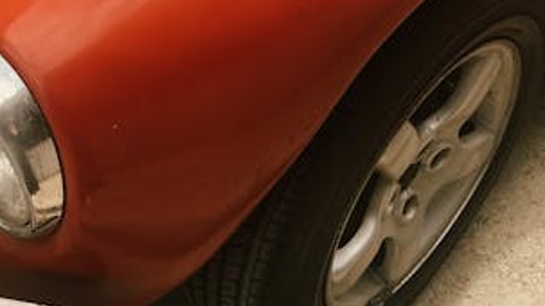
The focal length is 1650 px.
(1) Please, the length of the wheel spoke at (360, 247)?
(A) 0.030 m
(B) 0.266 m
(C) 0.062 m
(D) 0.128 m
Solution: (D)
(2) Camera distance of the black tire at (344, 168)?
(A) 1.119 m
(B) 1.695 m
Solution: (B)
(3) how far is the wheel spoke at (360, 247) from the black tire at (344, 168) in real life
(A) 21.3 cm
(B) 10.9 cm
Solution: (A)
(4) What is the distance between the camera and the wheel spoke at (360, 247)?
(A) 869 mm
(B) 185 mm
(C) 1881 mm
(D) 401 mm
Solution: (C)
